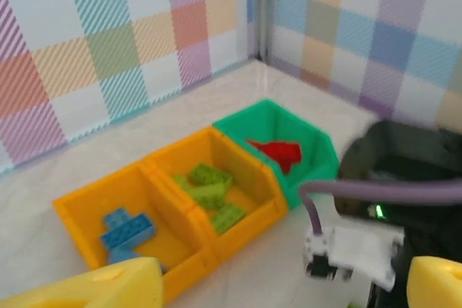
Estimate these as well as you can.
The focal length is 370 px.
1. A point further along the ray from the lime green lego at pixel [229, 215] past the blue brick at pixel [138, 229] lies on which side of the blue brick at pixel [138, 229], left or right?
Left.
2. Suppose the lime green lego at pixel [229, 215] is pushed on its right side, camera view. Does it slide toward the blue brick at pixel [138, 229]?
Yes.
